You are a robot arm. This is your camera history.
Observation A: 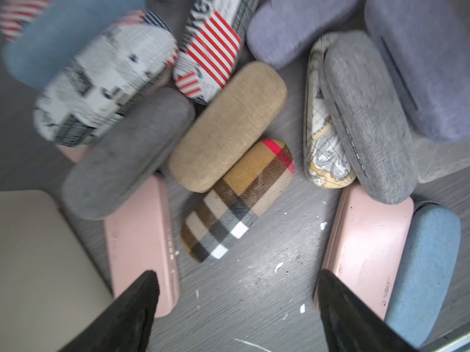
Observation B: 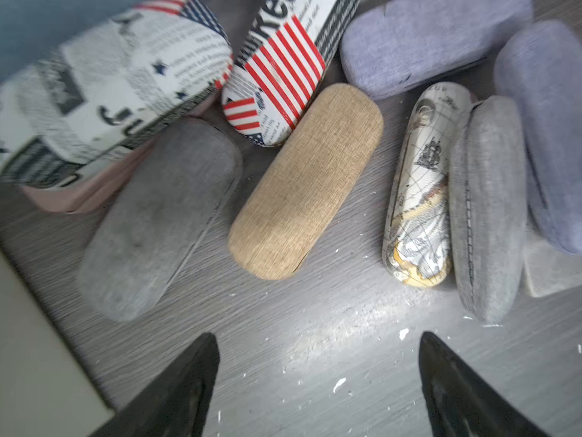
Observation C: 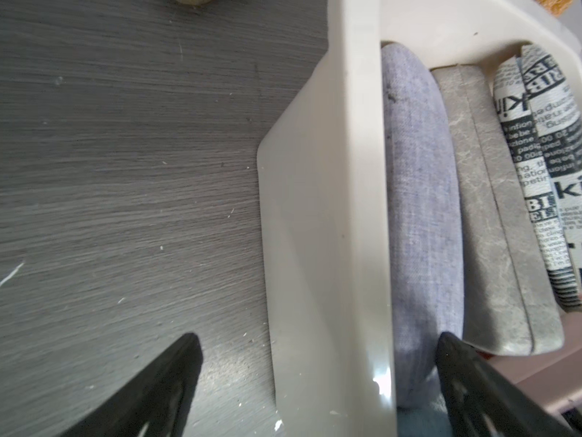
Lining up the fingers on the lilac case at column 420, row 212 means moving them 44 mm to the right and 43 mm up.
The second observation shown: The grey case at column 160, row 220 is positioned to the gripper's left.
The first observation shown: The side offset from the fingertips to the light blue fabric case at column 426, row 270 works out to 219 mm to the right.
